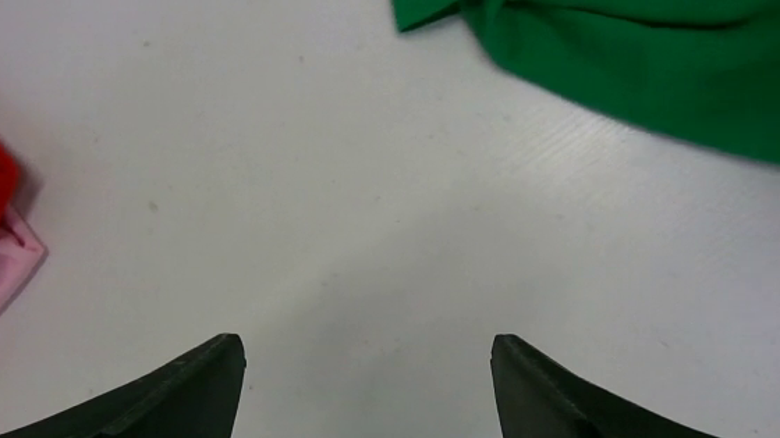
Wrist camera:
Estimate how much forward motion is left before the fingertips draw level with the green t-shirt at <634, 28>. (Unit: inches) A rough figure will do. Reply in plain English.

Along the gripper's pointing direction, the green t-shirt at <634, 28> lies ahead of the fingertips by 7 inches.

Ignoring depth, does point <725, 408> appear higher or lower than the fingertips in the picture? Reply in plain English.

Point <725, 408> is lower in the picture.

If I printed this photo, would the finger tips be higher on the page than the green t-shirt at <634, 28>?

No.

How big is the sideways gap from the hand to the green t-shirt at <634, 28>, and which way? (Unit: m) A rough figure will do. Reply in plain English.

The side offset from the fingertips to the green t-shirt at <634, 28> works out to 0.13 meters right.

